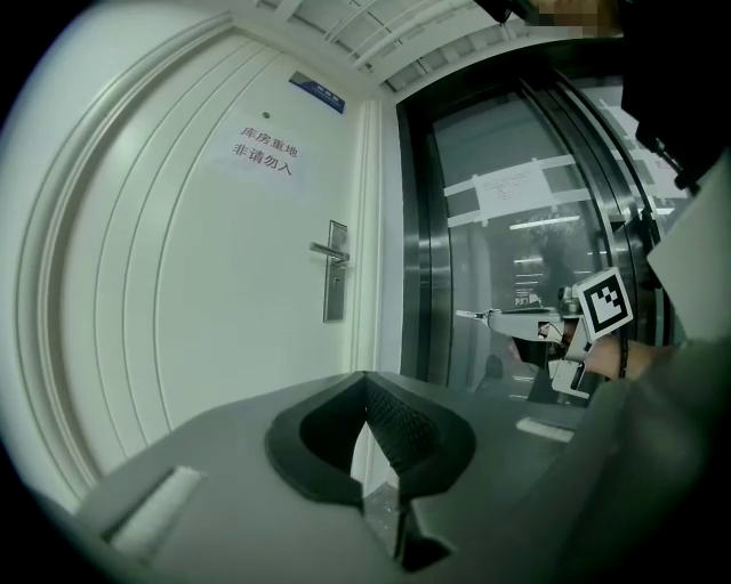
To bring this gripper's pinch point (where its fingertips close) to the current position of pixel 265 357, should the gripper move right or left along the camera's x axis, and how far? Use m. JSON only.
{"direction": "left", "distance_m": 0.267}

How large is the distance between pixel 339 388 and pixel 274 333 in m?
0.40

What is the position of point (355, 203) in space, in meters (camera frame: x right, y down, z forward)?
(-0.039, -0.322, 0.608)

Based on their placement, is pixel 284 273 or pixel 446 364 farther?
pixel 446 364

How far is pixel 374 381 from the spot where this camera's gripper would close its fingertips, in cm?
1.8

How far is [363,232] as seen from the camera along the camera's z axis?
60.4cm

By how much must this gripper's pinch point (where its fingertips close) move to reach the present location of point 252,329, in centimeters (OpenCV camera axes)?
(-28.7, 4.6, 26.4)

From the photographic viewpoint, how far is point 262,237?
1.304 feet

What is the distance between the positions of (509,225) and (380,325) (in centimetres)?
68.4

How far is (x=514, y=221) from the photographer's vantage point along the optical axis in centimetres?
56.1

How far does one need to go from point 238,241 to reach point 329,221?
0.949 ft

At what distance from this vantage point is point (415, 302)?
724 millimetres

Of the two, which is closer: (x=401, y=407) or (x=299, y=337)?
(x=401, y=407)

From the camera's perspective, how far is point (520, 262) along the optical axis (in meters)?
0.54

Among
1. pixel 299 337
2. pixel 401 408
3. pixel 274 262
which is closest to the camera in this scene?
pixel 401 408

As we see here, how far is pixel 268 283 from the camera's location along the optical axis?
0.41m

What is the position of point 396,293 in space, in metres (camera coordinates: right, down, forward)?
(0.131, 0.021, 0.729)

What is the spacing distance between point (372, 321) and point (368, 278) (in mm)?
149

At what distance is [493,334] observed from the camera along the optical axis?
23.27 inches

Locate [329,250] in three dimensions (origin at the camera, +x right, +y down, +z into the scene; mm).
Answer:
(-103, -108, 470)

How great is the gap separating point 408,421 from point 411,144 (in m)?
1.21

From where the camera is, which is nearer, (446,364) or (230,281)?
(230,281)

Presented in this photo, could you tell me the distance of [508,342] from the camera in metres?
0.55

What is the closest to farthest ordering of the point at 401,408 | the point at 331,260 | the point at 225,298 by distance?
the point at 401,408
the point at 225,298
the point at 331,260

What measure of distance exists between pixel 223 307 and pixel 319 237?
33.2cm

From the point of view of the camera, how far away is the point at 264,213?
0.40m

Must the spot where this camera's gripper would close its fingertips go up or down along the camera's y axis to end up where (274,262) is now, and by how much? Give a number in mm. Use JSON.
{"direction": "up", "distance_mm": 122}
